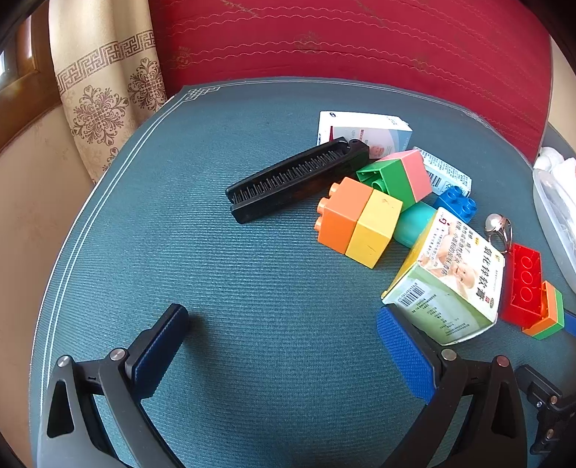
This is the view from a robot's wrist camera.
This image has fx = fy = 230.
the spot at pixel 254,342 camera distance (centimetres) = 10.1
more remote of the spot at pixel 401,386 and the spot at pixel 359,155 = spot at pixel 359,155
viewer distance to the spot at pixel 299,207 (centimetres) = 15.6
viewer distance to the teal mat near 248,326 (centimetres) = 10.6
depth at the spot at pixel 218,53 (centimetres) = 39.3
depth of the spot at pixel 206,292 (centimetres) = 11.7
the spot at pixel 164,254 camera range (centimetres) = 13.2
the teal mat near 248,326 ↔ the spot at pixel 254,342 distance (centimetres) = 0.9
